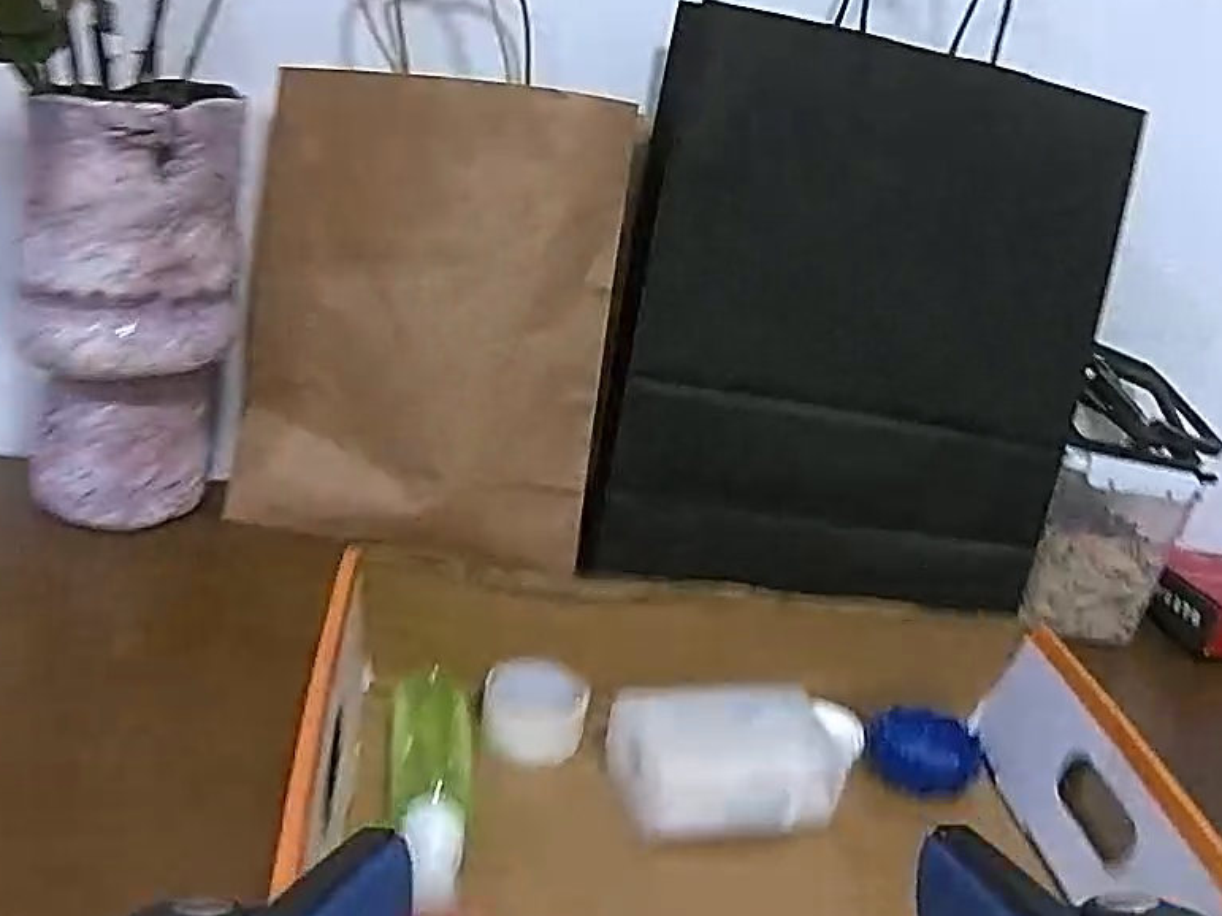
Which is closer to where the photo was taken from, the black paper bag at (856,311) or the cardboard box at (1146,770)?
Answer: cardboard box
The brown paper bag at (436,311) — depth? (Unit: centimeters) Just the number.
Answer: 62.4
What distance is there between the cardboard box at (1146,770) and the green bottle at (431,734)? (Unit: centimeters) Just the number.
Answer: 28.8
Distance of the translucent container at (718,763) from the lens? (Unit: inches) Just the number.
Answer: 18.2
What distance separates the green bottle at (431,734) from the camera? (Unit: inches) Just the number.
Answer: 18.0
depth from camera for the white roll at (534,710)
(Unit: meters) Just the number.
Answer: 0.492
